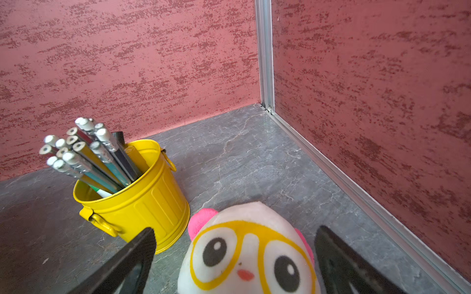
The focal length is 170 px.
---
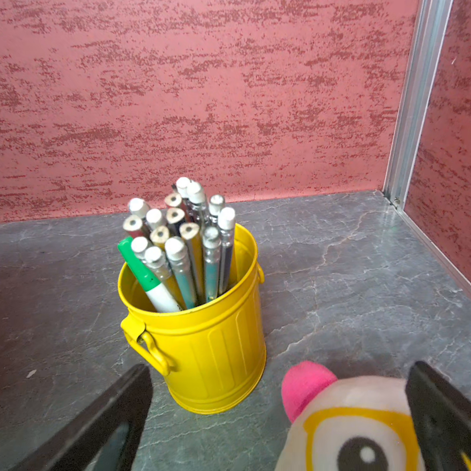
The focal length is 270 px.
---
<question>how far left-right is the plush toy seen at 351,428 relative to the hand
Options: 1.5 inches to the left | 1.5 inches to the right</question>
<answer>1.5 inches to the right</answer>
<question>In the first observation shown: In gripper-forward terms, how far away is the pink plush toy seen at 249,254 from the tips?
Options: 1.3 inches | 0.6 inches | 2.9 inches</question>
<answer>0.6 inches</answer>
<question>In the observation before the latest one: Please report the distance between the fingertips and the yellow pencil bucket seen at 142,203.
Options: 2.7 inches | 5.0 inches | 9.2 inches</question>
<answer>5.0 inches</answer>
